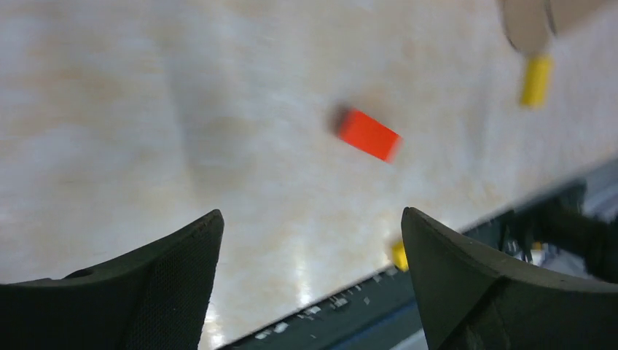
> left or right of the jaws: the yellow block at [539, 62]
right
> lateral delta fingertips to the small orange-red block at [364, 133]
36 millimetres right
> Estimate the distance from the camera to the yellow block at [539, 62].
320 millimetres
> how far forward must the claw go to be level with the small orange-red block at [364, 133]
91 millimetres
